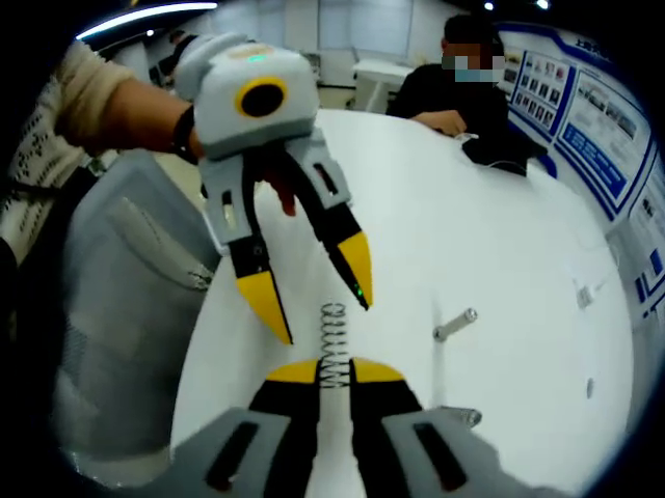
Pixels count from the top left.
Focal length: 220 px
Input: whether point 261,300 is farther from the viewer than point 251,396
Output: no
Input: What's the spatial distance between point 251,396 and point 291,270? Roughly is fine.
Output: 13 cm
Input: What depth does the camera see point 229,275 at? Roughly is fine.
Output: 22 cm
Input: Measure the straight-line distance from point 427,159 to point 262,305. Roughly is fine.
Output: 41 cm
